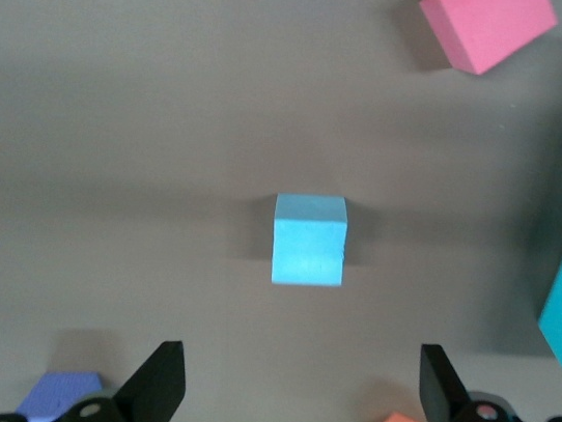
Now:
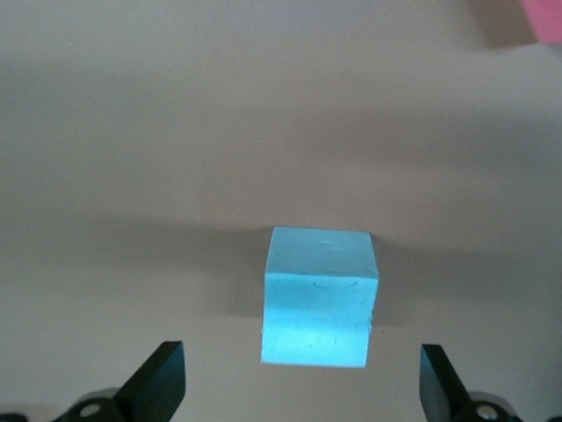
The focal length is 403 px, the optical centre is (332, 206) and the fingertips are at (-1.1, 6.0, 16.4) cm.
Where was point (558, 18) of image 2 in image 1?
[456, 55]
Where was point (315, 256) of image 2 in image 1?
[306, 211]
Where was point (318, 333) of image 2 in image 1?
[309, 261]
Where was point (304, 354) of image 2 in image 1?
[300, 276]
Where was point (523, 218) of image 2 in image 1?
[451, 185]
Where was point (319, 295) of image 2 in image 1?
[309, 235]
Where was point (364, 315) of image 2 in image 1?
[339, 249]
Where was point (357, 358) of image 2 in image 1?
[335, 278]
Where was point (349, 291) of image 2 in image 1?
[329, 232]
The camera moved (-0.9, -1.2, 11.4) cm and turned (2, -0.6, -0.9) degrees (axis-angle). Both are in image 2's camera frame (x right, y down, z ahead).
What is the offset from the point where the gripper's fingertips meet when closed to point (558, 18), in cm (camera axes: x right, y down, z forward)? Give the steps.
Match in image 1: (456, 55)
Lens distortion: small
Without the rotation = (456, 55) rotated by (-2, 0.6, 0.9) degrees = (461, 72)
Shift in x = 461 - 558 = -97 px
Pixels from centre = 461 - 332 = 129 px
Depth = (focal length * move right - pixels from centre * move ahead) / shift = (403 * (-0.9) - 129 * 11.4) / (-97) = (-362.7 - 1470.6) / (-97) = -1833.3 / (-97) = 18.9 cm
Right of the camera: about 10.8 cm
Down from the camera: about -9.0 cm
From the fingertips = (right, down, depth) - fingertips = (10.8, -9.0, 18.9) - (-1.1, 6.0, 16.4) = (11.9, -15.0, 2.5) cm
Would closing now pinch that exact spot? no
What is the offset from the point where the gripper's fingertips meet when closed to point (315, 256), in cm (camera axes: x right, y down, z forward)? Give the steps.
Match in image 1: (306, 211)
Lens distortion: small
Without the rotation = (306, 211) rotated by (-2, 0.6, 0.9) degrees = (310, 225)
Shift in y = 225 - 256 = -31 px
Pixels from centre = 225 - 206 = 19 px
Depth = (focal length * move down - pixels from centre * move ahead) / shift = (403 * (-1.2) - 19 * 11.4) / (-31) = (-483.6 - 216.6) / (-31) = -700.2 / (-31) = 22.6 cm
Right of the camera = (x - centre x) * depth / focal length = (315 - 332) * 22.6 / 403 = -1.0 cm
Down from the camera = (y - centre y) * depth / focal length = (256 - 206) * 22.6 / 403 = 2.8 cm
From the fingertips = (right, down, depth) - fingertips = (-1.0, 2.8, 22.6) - (-1.1, 6.0, 16.4) = (0.1, -3.2, 6.2) cm
Would closing now pinch that exact spot? no
